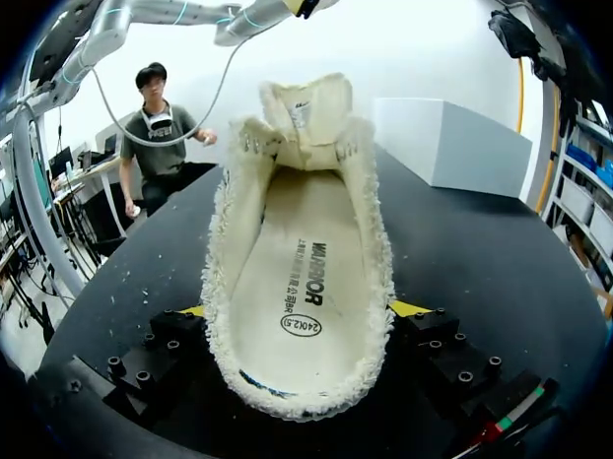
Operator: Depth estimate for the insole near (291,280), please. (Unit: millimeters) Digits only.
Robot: 109
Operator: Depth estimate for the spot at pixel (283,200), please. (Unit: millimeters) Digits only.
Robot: 167
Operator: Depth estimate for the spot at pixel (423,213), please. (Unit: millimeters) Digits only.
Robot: 218
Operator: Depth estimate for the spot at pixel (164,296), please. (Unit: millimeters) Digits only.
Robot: 119
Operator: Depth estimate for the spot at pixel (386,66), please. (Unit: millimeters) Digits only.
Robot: 845
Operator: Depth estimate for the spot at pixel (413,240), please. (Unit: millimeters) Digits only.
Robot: 175
